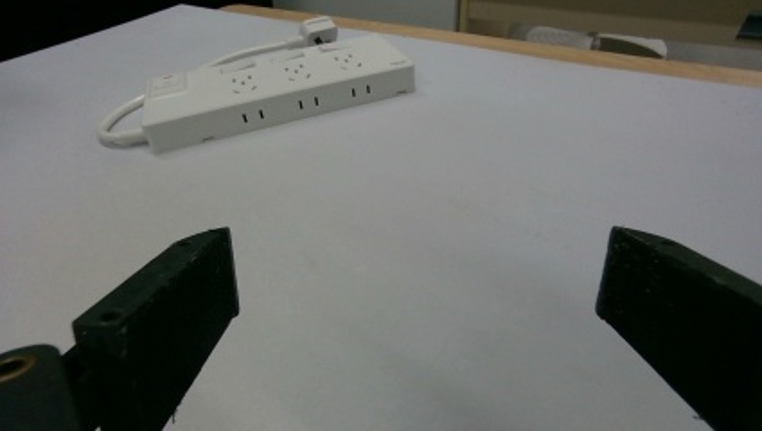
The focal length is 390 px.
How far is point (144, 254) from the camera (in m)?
0.21
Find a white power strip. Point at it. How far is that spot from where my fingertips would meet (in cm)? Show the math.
Where the fingertips would meet: pixel (411, 238), depth ≈ 11.2 cm
White power strip: pixel (207, 103), depth ≈ 28.9 cm
Ahead = object depth - fingertip depth = 28.9 - 11.2 = 17.7 cm
Right of the fingertips ≈ -13.7 cm
Down from the fingertips ≈ -9.0 cm
Total distance = √(ahead² + right² + down²) = √(17.7² + (-13.7)² + (-9.0)²) = 24.1 cm
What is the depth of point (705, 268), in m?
0.07
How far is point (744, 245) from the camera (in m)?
0.19
